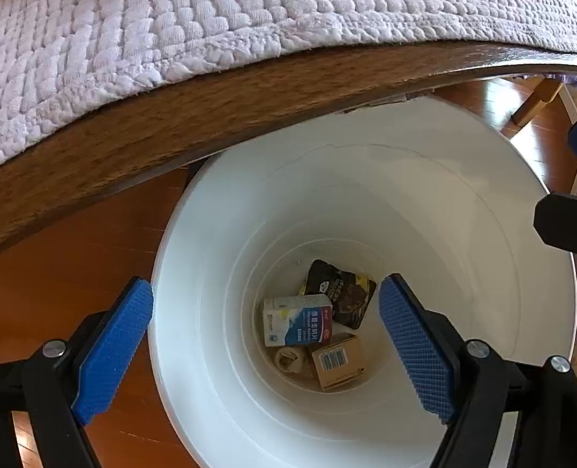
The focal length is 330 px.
<question>depth of pixel x=426, y=73
In centimeters, please. Format: JSON</question>
<answer>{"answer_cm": 10.5}</answer>
<question>Camera distance of pixel x=143, y=289, in centimeters? Format: JSON</question>
<answer>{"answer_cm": 10.5}</answer>
<question>What is the depth value of pixel x=15, y=266, in centimeters? Format: JSON</question>
<answer>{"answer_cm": 61.8}</answer>
<question>Please estimate how far pixel x=128, y=100 lies from pixel x=426, y=73. In centimeters, please. Format: JSON</question>
<answer>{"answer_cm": 10.6}</answer>
<question>I want to know how far pixel x=222, y=425 is from the camera. In centimeters, please. Format: JSON</question>
<answer>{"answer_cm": 16.4}</answer>
